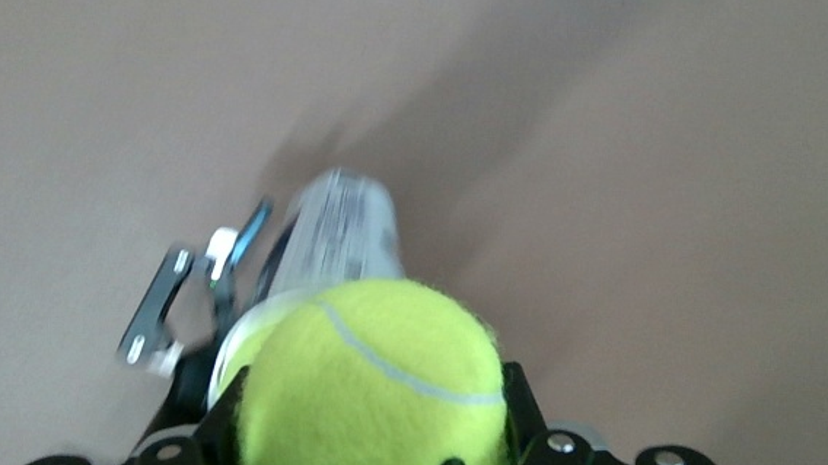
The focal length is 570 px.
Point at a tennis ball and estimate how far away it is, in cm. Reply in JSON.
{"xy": [373, 411], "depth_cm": 11.4}
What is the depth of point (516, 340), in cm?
44.1
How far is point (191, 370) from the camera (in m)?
0.298
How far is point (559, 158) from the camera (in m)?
0.407
